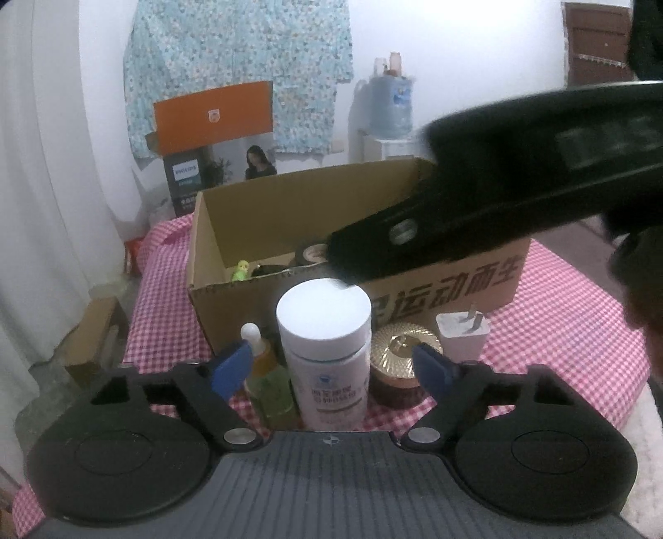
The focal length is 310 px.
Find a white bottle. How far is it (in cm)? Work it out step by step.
Location: (323, 317)
Edges: (284, 354), (369, 354)
Size in pixels = 369 − 284 = 85 px
Actual size ≈ 4.5 cm
Distance from the camera = focal length × actual size / size in pixels = 310 × 4.5 / 85 = 16.4 cm
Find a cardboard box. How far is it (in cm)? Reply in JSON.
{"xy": [261, 219], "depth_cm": 36.8}
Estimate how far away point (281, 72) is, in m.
1.433
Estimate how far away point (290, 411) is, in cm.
18.7
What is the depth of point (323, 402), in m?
0.167
